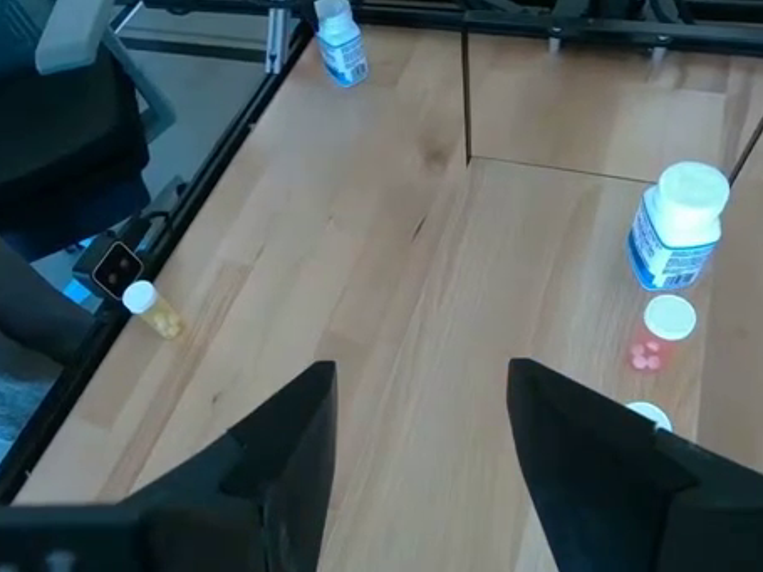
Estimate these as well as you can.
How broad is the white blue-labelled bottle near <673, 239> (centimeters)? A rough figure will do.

Probably around 5 cm.

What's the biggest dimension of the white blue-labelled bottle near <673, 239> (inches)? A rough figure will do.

It measures roughly 3 in.

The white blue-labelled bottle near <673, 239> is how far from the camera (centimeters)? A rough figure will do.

It's about 34 cm away.

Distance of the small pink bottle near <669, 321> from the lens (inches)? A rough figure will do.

12 in, roughly.

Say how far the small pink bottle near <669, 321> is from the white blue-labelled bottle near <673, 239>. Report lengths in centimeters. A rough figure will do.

It's about 6 cm.

